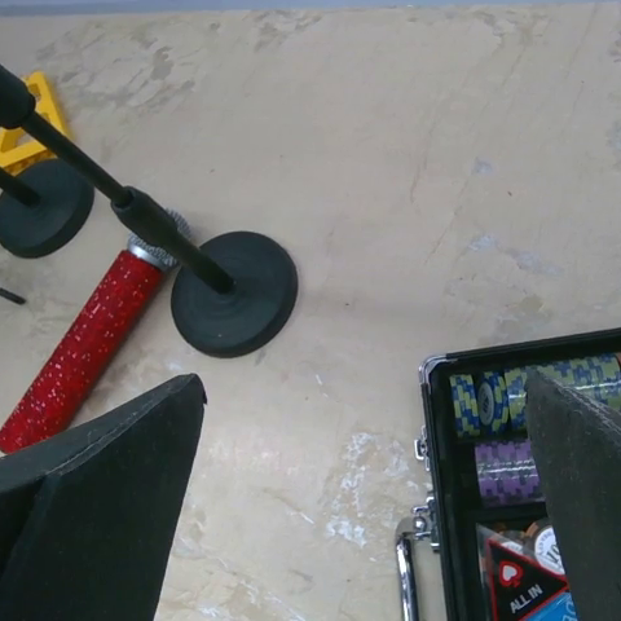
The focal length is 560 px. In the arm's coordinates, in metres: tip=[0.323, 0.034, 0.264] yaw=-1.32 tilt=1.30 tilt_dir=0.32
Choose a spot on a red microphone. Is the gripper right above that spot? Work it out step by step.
Red microphone: pixel (62, 384)
Going straight down, the gripper lands at: (455, 522)
Gap right in the image ≈ -0.302 m
Gap up in the image ≈ 0.115 m
Image right, in the arm's axes = (cos(yaw), sin(yaw)) = (cos(-1.32), sin(-1.32)) = (0.248, -0.969)
Image up, in the arm's axes = (-sin(yaw), cos(yaw)) = (0.969, 0.248)
Move = gap right · image right + gap up · image up = -0.302 · (0.248, -0.969) + 0.115 · (0.969, 0.248) = (0.037, 0.321) m
New position = tip + move = (0.323, 0.034) + (0.037, 0.321) = (0.360, 0.355) m
Distance to move = √(0.037² + 0.321²) = 0.323 m
Lined up (within 0.02 m)? 0.323 ≥ 0.02, so no
